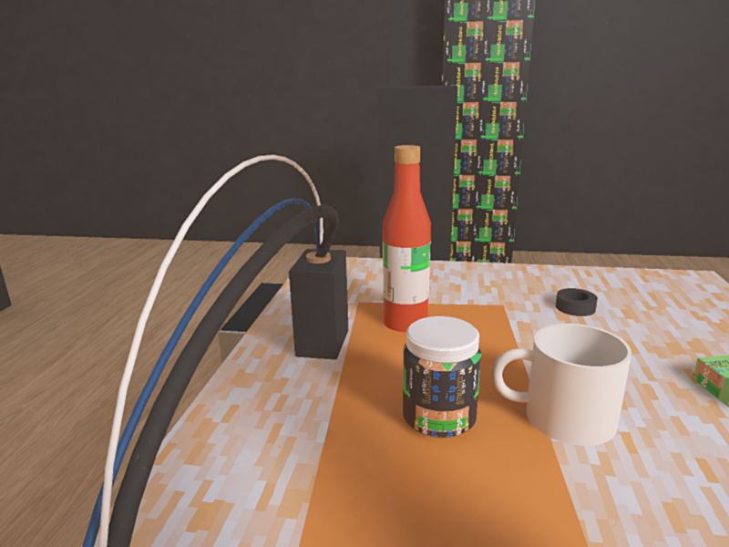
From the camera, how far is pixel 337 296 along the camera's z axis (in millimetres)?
617

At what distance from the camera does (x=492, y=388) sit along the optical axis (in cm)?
57.1

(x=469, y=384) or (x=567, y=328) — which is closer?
(x=469, y=384)

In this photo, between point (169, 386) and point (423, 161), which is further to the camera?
point (423, 161)

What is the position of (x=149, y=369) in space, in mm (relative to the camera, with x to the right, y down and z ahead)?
(-788, 353, 1967)

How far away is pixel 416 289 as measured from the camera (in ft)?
2.208

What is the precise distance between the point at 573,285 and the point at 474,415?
40.6 centimetres

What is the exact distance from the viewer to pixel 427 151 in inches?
72.32

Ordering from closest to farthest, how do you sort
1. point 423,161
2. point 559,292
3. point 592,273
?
point 559,292 → point 592,273 → point 423,161

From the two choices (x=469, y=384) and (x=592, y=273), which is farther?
(x=592, y=273)

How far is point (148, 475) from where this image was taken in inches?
10.35

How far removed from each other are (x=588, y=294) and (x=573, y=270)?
146 millimetres

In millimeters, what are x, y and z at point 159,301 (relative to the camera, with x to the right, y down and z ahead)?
(-972, 131, 2533)

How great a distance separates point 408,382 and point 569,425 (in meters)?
0.149

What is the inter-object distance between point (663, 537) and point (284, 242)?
350 mm

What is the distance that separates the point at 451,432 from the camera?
48.9 centimetres

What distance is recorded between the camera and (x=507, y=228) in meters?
2.658

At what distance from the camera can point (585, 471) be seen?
455mm

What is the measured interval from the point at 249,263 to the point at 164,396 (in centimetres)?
10.4

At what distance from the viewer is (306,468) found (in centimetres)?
46.5

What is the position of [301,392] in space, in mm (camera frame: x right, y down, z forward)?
(-68, 127, 572)

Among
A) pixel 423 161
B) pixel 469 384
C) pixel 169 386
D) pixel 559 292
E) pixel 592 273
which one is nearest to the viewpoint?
pixel 169 386

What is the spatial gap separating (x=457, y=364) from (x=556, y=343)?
0.426 ft
